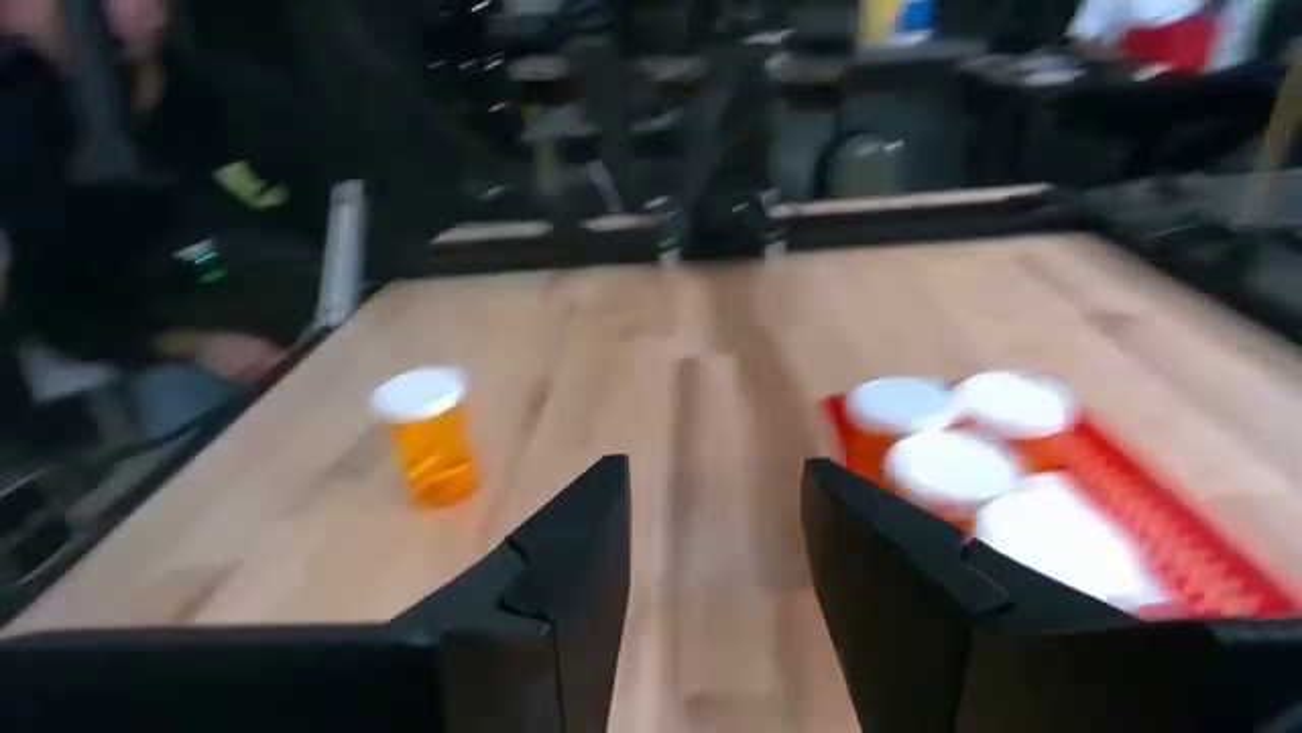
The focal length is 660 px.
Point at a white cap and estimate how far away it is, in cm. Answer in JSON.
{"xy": [422, 393], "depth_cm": 34.7}
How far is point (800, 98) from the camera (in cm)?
33.1
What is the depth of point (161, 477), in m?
0.410
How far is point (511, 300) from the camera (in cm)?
63.8
